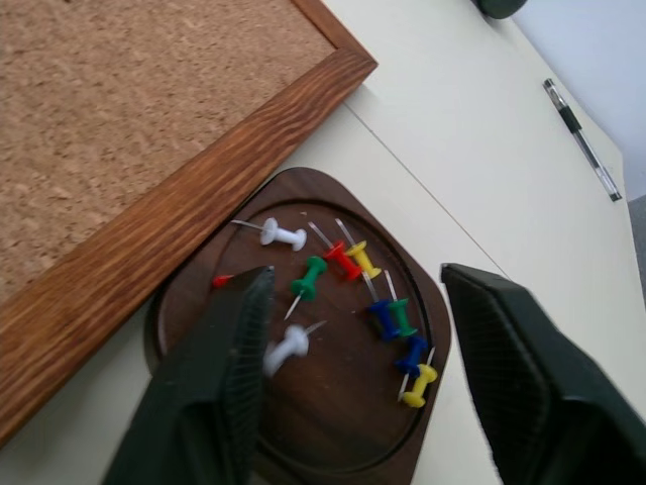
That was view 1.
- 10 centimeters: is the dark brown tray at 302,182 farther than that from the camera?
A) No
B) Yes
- B) Yes
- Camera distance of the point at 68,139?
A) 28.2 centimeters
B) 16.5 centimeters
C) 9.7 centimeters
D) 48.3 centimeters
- C) 9.7 centimeters
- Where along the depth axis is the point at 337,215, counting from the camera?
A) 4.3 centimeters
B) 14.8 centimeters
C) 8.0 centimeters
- B) 14.8 centimeters
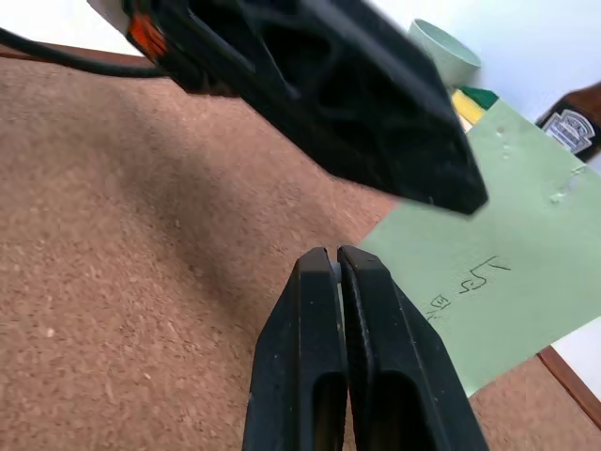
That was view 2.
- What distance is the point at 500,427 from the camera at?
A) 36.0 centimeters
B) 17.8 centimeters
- B) 17.8 centimeters
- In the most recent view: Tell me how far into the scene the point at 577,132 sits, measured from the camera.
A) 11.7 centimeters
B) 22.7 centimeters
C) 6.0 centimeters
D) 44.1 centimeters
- D) 44.1 centimeters
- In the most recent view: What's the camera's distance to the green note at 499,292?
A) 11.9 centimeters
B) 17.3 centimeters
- A) 11.9 centimeters
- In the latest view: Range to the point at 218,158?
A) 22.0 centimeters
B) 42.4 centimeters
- A) 22.0 centimeters
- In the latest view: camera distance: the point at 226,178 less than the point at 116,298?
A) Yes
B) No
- B) No
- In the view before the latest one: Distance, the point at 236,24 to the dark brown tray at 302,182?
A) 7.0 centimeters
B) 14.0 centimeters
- A) 7.0 centimeters
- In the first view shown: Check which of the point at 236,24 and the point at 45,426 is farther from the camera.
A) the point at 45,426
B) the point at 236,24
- B) the point at 236,24
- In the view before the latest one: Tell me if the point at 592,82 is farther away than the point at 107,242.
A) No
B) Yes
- B) Yes
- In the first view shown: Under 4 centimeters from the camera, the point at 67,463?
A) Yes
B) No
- B) No
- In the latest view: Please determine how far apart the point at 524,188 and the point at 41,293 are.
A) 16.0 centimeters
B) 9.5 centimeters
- A) 16.0 centimeters
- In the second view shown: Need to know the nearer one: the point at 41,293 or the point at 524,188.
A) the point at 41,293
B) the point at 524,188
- B) the point at 524,188
